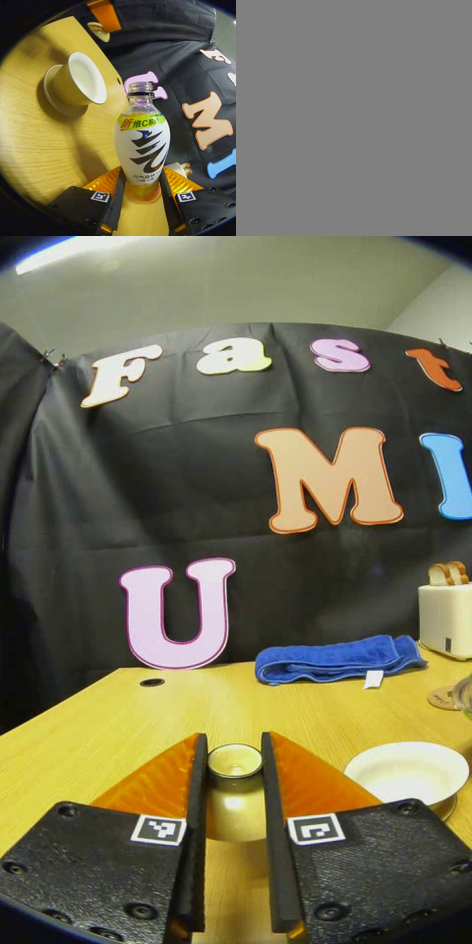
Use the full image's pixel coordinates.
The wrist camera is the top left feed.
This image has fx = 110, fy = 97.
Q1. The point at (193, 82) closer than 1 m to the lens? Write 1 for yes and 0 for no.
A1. 1

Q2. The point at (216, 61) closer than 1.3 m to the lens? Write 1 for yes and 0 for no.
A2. 1

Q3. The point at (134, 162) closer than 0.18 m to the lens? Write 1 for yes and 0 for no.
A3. 1

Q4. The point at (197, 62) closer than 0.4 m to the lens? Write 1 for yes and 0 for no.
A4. 0

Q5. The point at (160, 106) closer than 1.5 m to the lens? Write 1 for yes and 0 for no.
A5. 1

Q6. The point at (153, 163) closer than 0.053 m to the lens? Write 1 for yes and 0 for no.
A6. 0

